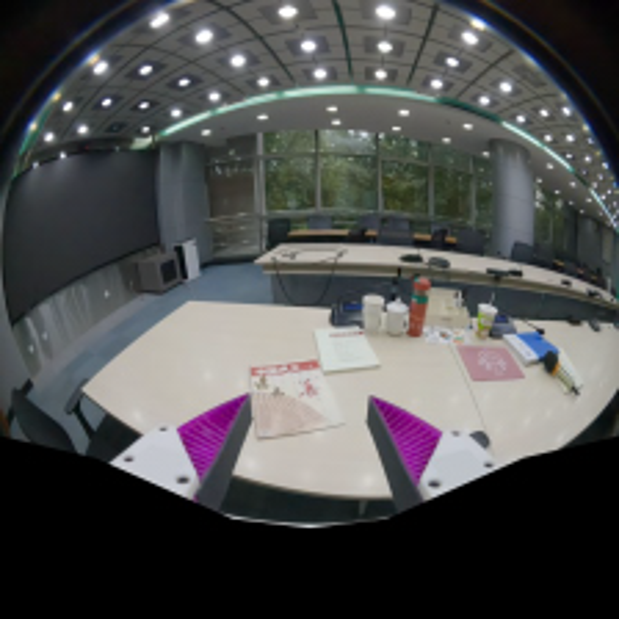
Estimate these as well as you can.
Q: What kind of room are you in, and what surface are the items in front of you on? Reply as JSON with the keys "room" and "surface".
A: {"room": "conference room", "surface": "pale table"}
Q: Depth check: is the spot at pixel <274, 225> in front of the bottle @ <418, 308> from the camera's point of view? (yes/no)
A: No.
Q: Not the pixel distance, the real one: how far is the spot at pixel <426, 164> from the bottle @ <418, 308>? Tell me briefly.
A: They're about 5.48 meters apart.
Q: Which is closest to the camera between the spot at pixel <357, 252> and the spot at pixel <330, 233>? Tell me briefly.
A: Looks like the spot at pixel <357, 252>.
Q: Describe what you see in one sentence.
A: A fisheye view of a conference room shows two gripper fingers with purple inner faces over a pale table holding booklets, white cups, a red bottle and other small items, with big windows behind.
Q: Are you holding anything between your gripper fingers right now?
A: No, there is nothing held between my gripper fingers.
Q: I need to know: is the spot at pixel <294, 393> nearer the camera than the spot at pixel <471, 211> is? (yes/no)
A: Yes.
